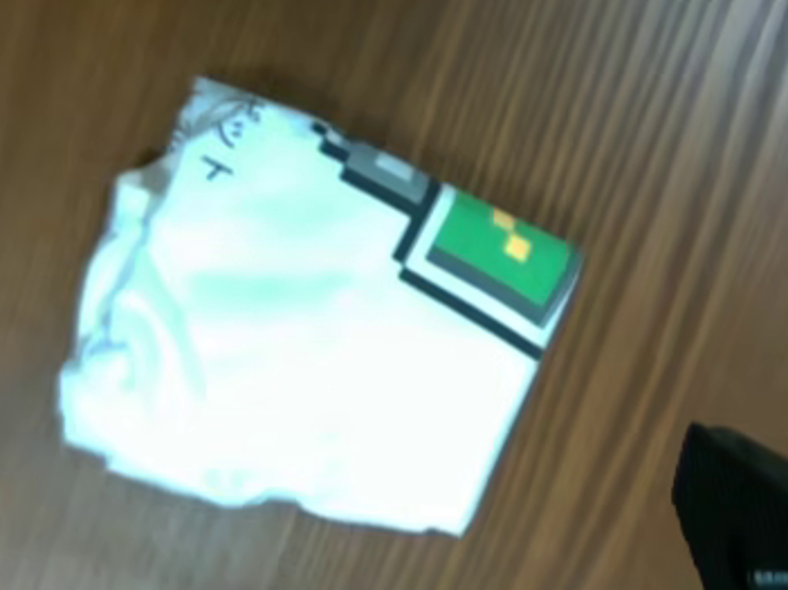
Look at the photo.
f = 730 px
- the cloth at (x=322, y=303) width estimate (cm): 18.0
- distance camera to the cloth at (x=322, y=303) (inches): 11.2
